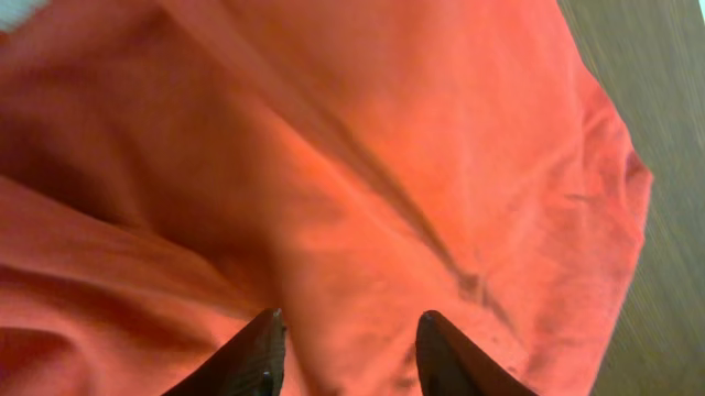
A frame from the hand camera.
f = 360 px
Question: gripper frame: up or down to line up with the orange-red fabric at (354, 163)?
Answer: up

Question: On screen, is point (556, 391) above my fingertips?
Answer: no

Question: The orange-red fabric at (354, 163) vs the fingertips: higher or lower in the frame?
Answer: higher

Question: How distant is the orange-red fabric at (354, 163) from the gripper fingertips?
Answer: roughly 0.071 meters

